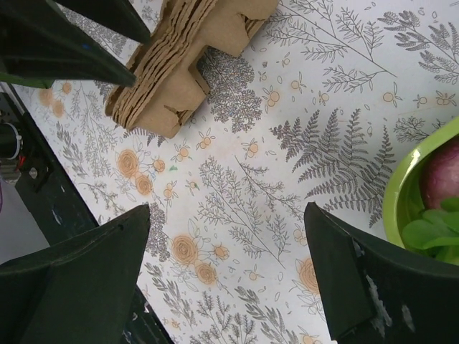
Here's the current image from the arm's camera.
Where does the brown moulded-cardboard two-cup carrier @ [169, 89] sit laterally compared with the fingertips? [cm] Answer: left by 5.8 centimetres
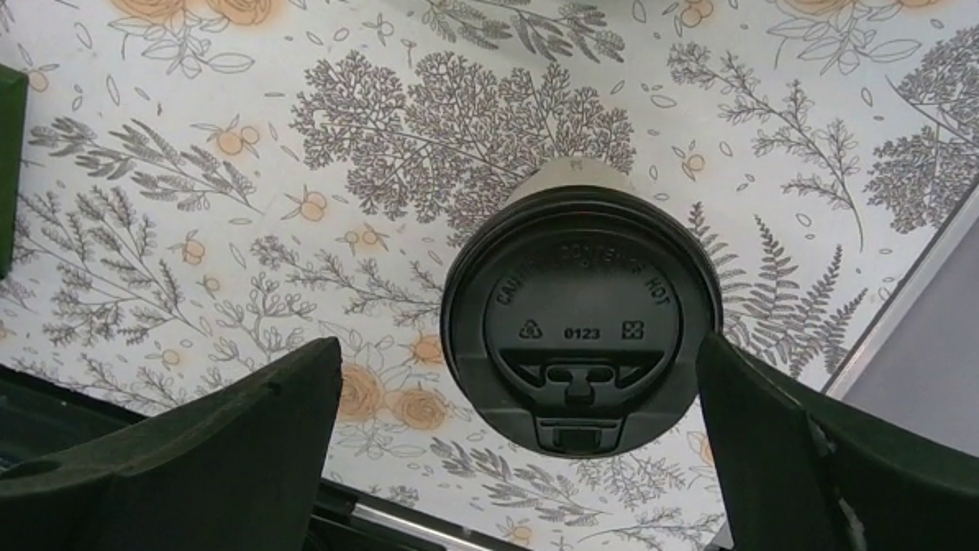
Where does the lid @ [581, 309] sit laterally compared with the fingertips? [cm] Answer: right by 1.8 centimetres
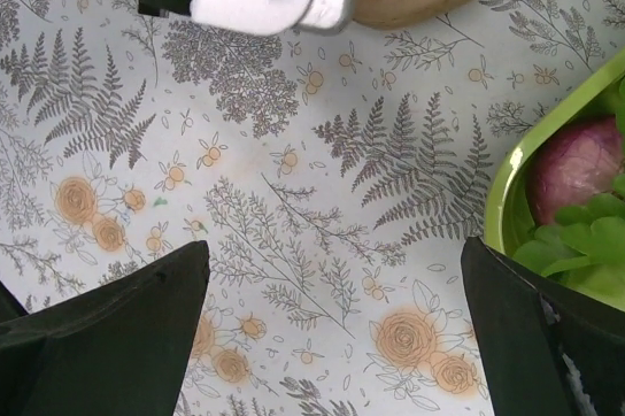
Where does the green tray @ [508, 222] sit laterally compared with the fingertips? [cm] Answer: right by 8.8 centimetres
